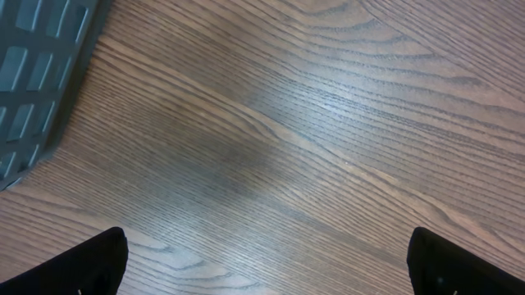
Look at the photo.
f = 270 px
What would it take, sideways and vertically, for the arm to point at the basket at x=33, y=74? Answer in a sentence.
Lining the jaws up with the basket at x=33, y=74 requires a translation of 13.9 cm to the left and 4.2 cm up.
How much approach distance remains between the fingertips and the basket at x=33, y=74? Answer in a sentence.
To be level with the basket at x=33, y=74, the gripper must still advance 9.2 cm.
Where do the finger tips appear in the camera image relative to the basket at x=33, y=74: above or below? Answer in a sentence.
In the camera image, the finger tips are below the basket at x=33, y=74.
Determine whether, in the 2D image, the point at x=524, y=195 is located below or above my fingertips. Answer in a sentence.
The point at x=524, y=195 appears above the fingertips in the 2D image.
